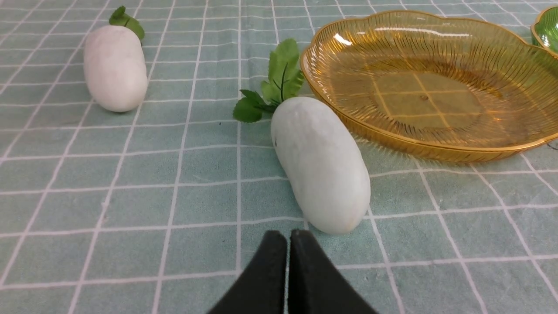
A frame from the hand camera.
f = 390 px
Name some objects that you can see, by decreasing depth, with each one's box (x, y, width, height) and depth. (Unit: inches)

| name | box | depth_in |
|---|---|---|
| amber plastic tray | [300, 10, 258, 153] | 15.7 |
| white radish | [83, 25, 65, 87] | 13.5 |
| white radish | [271, 96, 100, 139] | 9.6 |

